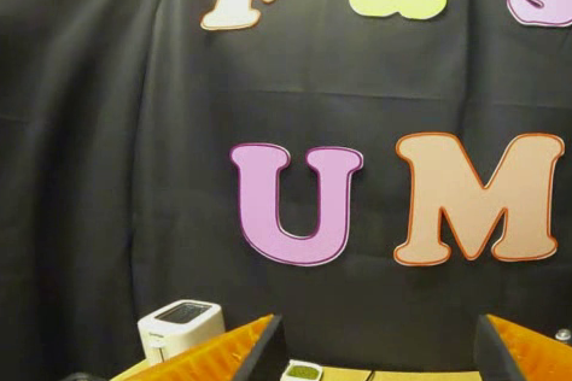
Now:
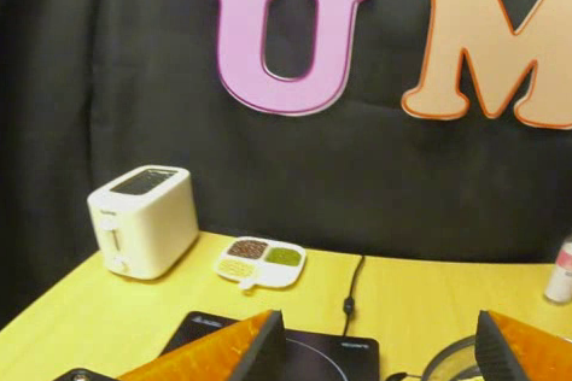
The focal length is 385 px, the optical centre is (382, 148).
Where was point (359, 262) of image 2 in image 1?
[368, 376]
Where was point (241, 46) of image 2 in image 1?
[259, 209]
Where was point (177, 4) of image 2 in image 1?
[202, 164]
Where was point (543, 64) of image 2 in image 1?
[513, 210]
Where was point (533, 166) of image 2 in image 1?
[516, 290]
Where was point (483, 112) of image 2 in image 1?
[464, 256]
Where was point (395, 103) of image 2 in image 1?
[388, 254]
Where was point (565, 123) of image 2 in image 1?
[539, 254]
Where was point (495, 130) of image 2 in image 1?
[477, 267]
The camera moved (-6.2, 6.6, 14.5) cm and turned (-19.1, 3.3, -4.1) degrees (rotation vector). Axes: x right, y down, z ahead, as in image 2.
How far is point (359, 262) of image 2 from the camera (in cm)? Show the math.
Match in image 1: (368, 376)
Lens distortion: too large to triangulate
Depth by eye ≈ 72.3 cm
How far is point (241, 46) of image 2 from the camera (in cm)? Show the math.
Match in image 1: (259, 209)
Lens distortion: too large to triangulate
Depth by eye ≈ 65.4 cm
